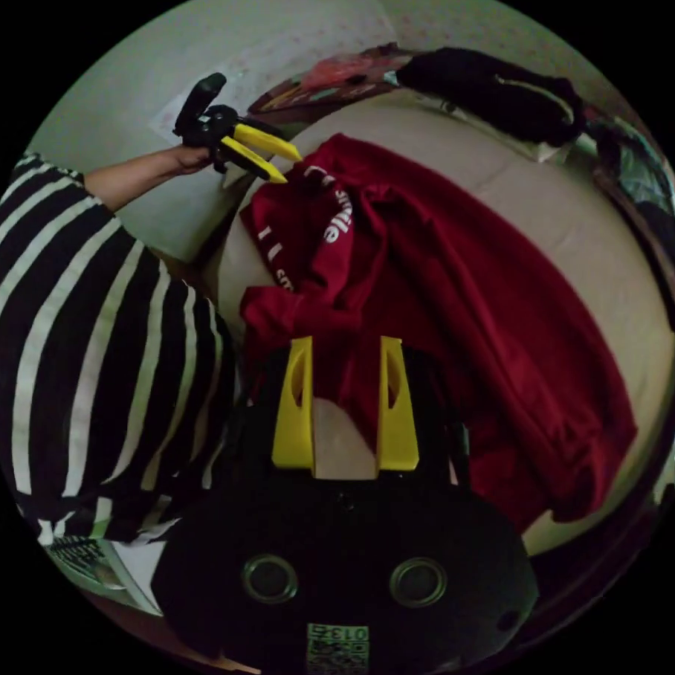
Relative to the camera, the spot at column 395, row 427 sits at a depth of 7 cm.
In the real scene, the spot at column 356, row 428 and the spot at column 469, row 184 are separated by 39 cm, point to point.
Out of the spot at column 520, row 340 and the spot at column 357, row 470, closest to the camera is the spot at column 520, row 340.
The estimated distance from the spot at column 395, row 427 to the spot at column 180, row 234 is 239 cm.
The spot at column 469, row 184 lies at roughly 23 cm from the camera.
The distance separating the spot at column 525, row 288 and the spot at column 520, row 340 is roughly 6 cm.
